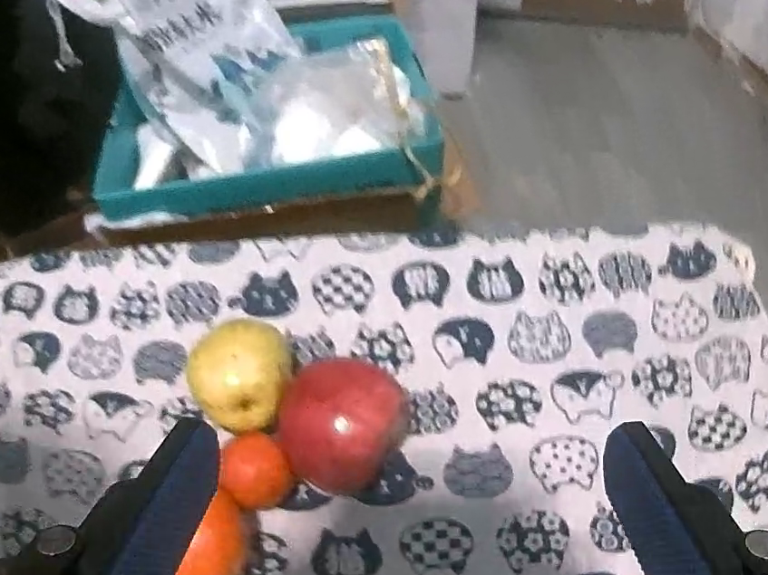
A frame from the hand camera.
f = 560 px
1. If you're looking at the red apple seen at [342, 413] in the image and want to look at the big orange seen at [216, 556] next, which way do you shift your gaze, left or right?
Left.
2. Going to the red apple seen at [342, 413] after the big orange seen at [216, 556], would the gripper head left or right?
Right.
